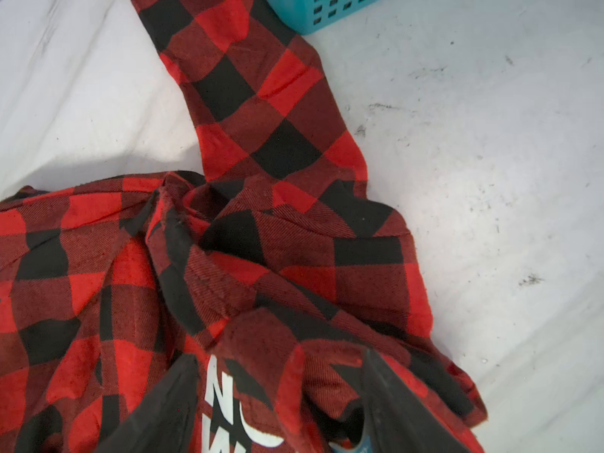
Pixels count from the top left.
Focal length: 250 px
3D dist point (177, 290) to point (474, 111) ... 218 millimeters
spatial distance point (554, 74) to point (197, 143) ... 257 millimeters
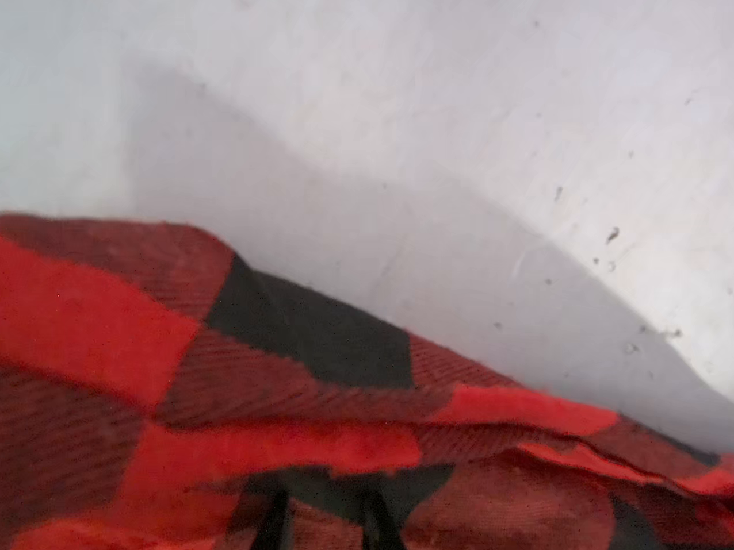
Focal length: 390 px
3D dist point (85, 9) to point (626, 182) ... 114 millimeters
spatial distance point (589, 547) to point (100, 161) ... 128 millimeters
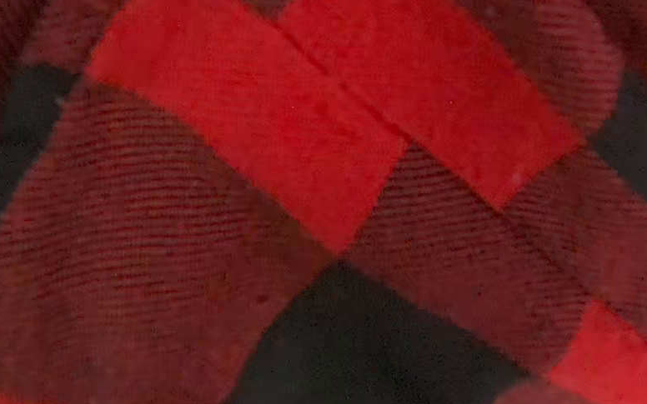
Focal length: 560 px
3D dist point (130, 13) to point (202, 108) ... 13 millimeters
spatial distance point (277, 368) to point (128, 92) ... 45 millimeters
